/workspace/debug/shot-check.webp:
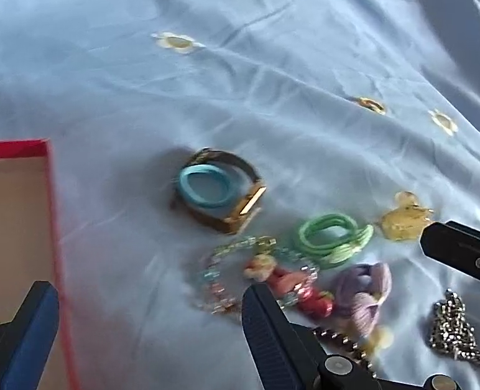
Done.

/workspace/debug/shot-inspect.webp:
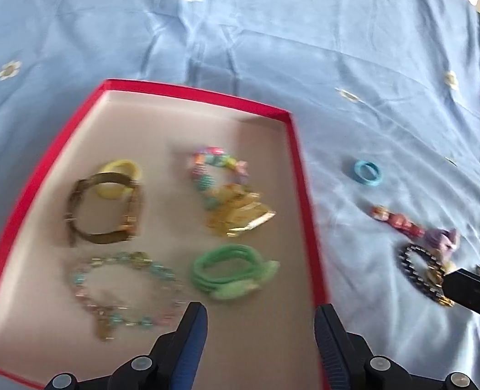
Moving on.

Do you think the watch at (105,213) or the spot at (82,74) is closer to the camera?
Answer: The watch at (105,213).
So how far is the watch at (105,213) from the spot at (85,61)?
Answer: Approx. 319 millimetres.
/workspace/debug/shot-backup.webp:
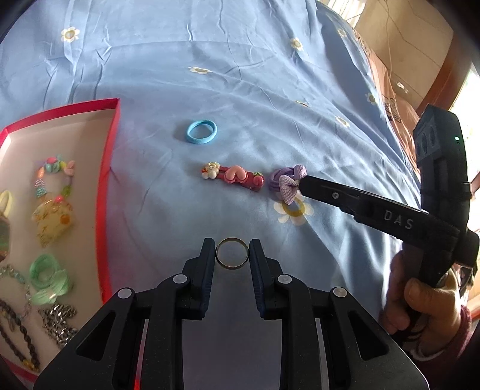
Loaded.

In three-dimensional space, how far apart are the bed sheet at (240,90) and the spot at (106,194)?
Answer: Approx. 258 millimetres.
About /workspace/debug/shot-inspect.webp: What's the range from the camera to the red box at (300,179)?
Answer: Approx. 238 millimetres.
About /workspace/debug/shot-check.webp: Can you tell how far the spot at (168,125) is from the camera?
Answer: Approx. 278 millimetres.
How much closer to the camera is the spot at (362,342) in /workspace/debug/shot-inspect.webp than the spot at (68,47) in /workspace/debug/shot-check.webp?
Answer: 231 millimetres.
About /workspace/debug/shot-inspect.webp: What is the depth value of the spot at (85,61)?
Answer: Approx. 361 millimetres.
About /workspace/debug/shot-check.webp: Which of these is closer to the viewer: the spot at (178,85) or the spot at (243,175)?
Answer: The spot at (243,175).
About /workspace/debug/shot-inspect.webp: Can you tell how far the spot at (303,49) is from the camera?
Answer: Approx. 454 millimetres.
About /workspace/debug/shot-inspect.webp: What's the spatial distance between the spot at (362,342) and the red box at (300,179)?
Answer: Approx. 173 millimetres.
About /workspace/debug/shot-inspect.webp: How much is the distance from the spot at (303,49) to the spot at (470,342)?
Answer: Approx. 499 millimetres.
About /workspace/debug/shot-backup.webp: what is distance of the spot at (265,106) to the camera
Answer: Approx. 254 millimetres.
